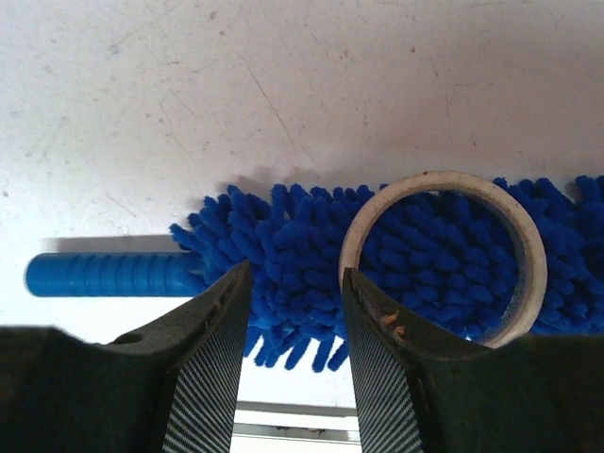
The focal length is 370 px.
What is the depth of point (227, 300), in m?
0.104
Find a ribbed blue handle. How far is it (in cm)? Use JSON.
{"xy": [55, 274], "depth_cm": 19.7}
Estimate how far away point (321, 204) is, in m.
0.178
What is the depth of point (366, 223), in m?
0.169
